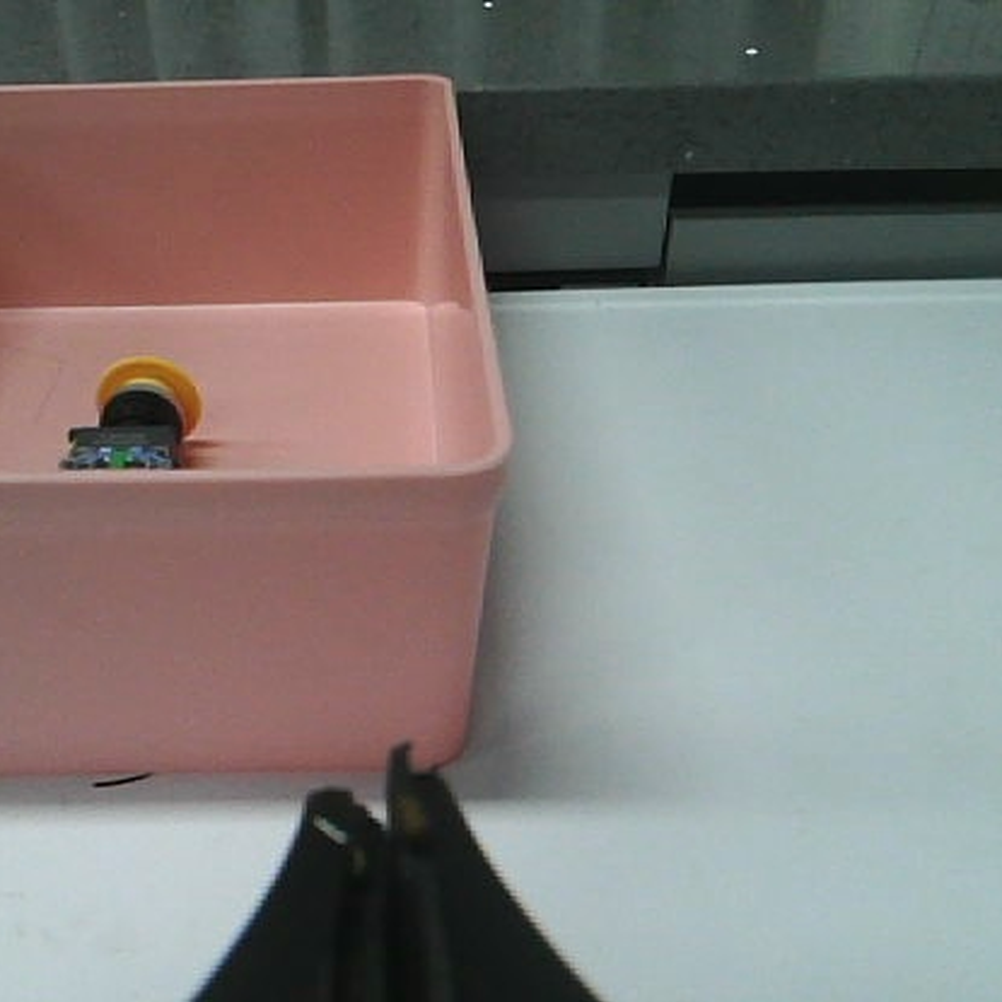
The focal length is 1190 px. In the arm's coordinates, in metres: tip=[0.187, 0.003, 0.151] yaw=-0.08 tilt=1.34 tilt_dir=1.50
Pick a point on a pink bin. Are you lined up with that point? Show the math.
Pink bin: at (80, 583)
Where the gripper would land if lowered vertically: below the image
Gap right in the image ≈ -0.073 m
Gap up in the image ≈ 0.147 m
Image right, in the arm's axes = (cos(yaw), sin(yaw)) = (cos(-0.08), sin(-0.08)) = (0.997, -0.080)
Image up, in the arm's axes = (-sin(yaw), cos(yaw)) = (0.080, 0.997)
Move = gap right · image right + gap up · image up = -0.073 · (0.997, -0.080) + 0.147 · (0.080, 0.997) = (-0.061, 0.152) m
New position = tip + move = (0.187, 0.003) + (-0.061, 0.152) = (0.126, 0.155) m
Distance to move = √((-0.061)² + 0.152²) = 0.164 m
Lined up (within 0.02 m)? 0.164 ≥ 0.02, so no
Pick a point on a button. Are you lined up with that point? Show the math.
Button: at (143, 418)
Where the gripper would land if lowered vertically: below the image
Gap right in the image ≈ -0.087 m
Gap up in the image ≈ 0.296 m
Image right, in the arm's axes = (cos(yaw), sin(yaw)) = (cos(-0.08), sin(-0.08)) = (0.997, -0.080)
Image up, in the arm's axes = (-sin(yaw), cos(yaw)) = (0.080, 0.997)
Move = gap right · image right + gap up · image up = -0.087 · (0.997, -0.080) + 0.296 · (0.080, 0.997) = (-0.063, 0.302) m
New position = tip + move = (0.187, 0.003) + (-0.063, 0.302) = (0.124, 0.305) m
Distance to move = √((-0.063)² + 0.302²) = 0.309 m
Lined up (within 0.02 m)? 0.309 ≥ 0.02, so no
